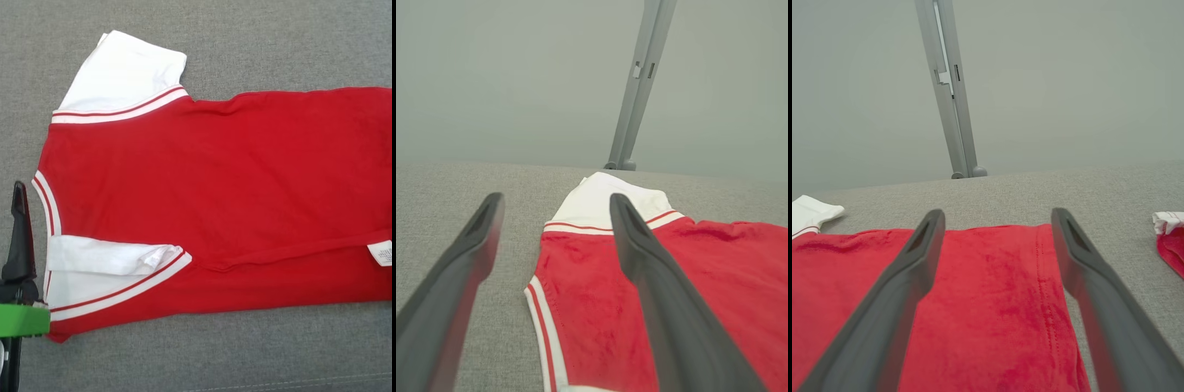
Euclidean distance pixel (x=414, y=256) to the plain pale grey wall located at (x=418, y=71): 52.1 cm
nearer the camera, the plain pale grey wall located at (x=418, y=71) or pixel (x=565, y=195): pixel (x=565, y=195)
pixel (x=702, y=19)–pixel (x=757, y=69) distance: 20.2 cm
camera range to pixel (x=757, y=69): 71.1 cm
